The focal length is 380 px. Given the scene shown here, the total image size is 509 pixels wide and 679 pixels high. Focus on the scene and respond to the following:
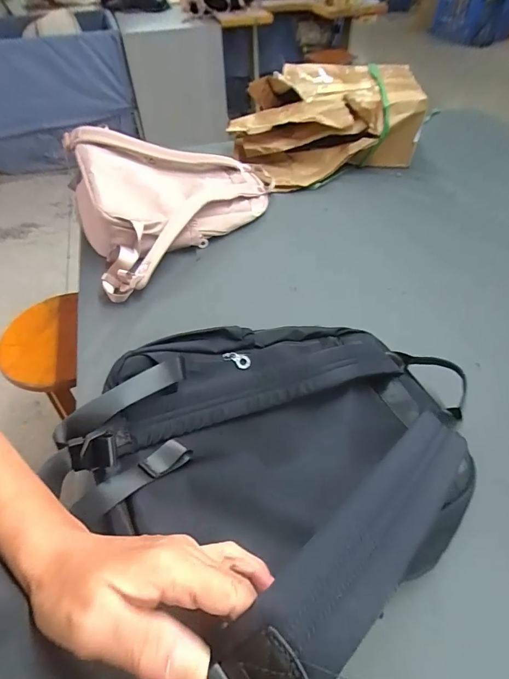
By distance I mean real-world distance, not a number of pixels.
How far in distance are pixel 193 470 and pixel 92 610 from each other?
19.3 centimetres

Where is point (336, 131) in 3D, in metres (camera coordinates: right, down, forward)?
(0.181, -0.456, 0.828)

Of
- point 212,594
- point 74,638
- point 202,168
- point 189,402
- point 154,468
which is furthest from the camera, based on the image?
point 202,168

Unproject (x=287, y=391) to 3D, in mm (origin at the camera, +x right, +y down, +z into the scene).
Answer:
(37, 59, 430)

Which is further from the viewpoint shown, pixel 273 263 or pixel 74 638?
pixel 273 263

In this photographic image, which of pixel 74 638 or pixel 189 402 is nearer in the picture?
pixel 74 638

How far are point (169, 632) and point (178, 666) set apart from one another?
1.2 centimetres

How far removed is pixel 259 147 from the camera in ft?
3.017

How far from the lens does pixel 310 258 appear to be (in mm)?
781

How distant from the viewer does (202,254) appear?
73.0cm

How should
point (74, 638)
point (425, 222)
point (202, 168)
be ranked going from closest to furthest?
point (74, 638) < point (425, 222) < point (202, 168)

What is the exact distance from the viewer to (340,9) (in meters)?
2.174

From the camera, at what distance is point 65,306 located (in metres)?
0.951

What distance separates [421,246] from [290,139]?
40.6cm

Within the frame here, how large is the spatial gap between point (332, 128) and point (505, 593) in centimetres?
85.1

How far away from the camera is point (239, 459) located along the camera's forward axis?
362 millimetres

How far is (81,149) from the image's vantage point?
2.584 ft

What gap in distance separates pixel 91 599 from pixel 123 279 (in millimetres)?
534

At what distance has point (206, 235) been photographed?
2.407 ft

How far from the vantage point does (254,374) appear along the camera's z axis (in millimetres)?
440

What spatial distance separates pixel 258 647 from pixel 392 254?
0.716 m

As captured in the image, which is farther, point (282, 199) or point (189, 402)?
point (282, 199)

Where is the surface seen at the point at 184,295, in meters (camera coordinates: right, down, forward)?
(-0.128, -0.080, 0.685)
